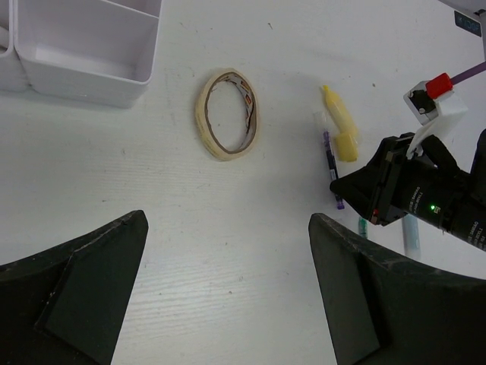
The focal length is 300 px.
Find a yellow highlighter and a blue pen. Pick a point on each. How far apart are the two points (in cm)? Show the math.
Yellow highlighter: pixel (346, 144), depth ~ 42.2 cm
Blue pen: pixel (329, 153), depth ~ 42.1 cm
Difference in the image plane ~ 2.8 cm
Depth difference = 42.2 - 42.1 = 0.1 cm
Straight-line distance = sqrt(difference in the image plane**2 + depth difference**2) = sqrt(2.8**2 + 0.1**2) = 2.8 cm
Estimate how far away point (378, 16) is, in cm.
50.8
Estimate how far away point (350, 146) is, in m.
0.42
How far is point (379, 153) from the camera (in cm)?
32.8
